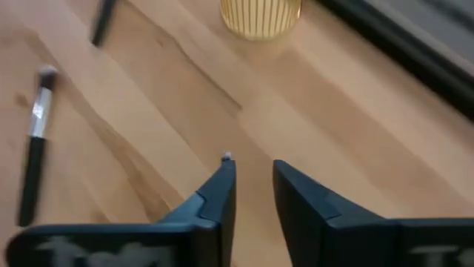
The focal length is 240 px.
1. To centre the silver ferrule, which direction would be productive to pan, left or right?
A) right
B) left
B
2. Should the gripper head right in the camera's view if it wants to get sideways closer to the silver ferrule?
A) yes
B) no
B
